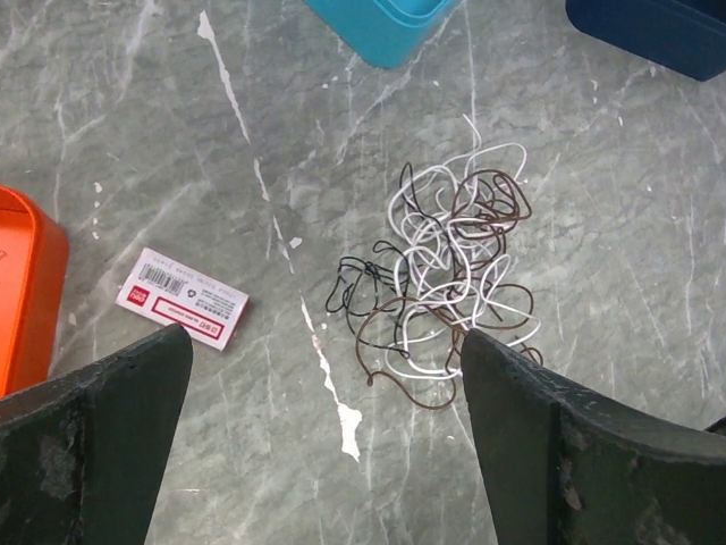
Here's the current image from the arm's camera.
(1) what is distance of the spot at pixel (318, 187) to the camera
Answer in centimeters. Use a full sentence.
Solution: The estimated depth of the spot at pixel (318, 187) from the camera is 34.8 cm.
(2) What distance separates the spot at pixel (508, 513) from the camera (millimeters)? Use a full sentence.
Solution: The spot at pixel (508, 513) appears at a camera distance of 107 mm.
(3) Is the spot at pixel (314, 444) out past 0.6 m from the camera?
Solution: no
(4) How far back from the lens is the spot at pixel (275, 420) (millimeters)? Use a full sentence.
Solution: The spot at pixel (275, 420) appears at a camera distance of 311 mm.
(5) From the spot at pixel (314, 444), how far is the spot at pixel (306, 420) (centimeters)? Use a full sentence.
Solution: Measured in 3D, the distance from the spot at pixel (314, 444) to the spot at pixel (306, 420) is 1.6 cm.
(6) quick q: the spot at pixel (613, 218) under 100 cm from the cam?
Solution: yes
